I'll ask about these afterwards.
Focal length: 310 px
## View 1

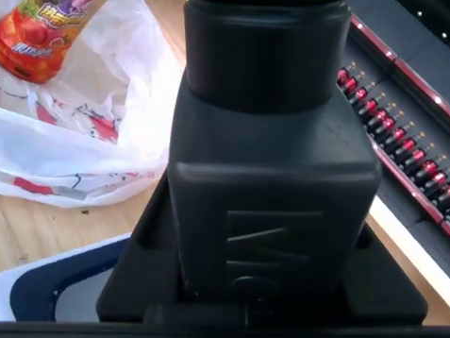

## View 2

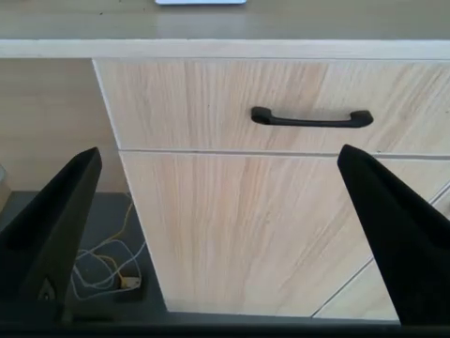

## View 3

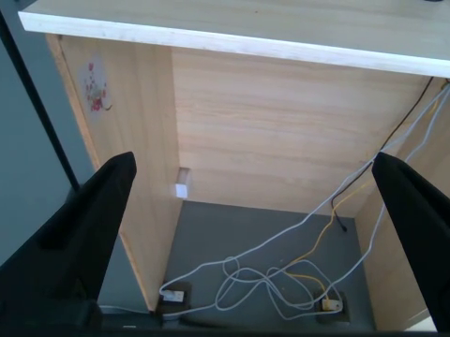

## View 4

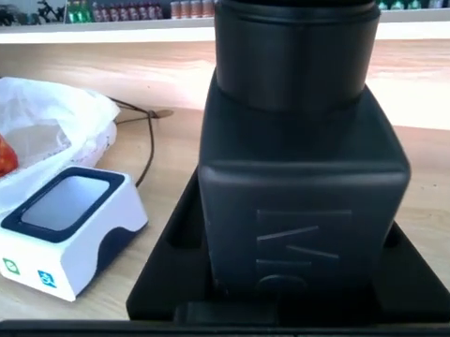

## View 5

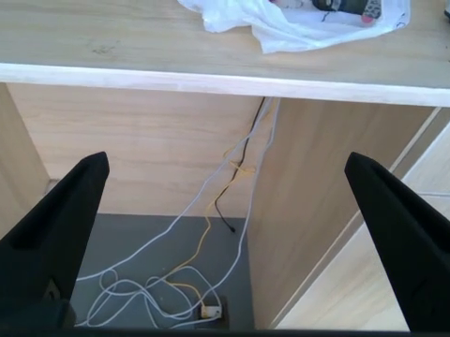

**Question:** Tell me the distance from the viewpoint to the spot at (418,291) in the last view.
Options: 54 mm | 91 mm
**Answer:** 91 mm

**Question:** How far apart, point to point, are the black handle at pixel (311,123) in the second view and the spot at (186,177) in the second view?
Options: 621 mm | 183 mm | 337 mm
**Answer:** 183 mm

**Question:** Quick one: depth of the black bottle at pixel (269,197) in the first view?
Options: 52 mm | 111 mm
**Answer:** 52 mm

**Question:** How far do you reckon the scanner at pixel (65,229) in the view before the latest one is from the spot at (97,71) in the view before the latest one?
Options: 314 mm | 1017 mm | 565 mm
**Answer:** 565 mm

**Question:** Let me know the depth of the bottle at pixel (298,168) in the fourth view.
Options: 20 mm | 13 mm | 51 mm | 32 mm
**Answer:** 51 mm

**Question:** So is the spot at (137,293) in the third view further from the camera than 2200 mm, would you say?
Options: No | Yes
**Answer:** No

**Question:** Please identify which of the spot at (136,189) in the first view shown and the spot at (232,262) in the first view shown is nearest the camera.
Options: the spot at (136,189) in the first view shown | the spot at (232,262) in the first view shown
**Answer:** the spot at (232,262) in the first view shown

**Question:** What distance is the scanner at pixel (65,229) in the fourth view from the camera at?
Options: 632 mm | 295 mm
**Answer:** 295 mm

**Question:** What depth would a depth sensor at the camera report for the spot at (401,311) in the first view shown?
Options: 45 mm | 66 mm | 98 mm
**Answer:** 66 mm

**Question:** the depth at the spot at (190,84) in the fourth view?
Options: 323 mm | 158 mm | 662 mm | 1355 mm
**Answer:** 662 mm

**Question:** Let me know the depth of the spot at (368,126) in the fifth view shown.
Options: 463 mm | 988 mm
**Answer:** 463 mm

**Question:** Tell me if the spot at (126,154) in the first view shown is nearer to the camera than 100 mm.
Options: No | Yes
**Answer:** No

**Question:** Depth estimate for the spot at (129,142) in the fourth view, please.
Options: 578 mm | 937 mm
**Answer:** 578 mm

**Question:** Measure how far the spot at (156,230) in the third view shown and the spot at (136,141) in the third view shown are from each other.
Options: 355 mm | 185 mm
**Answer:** 355 mm

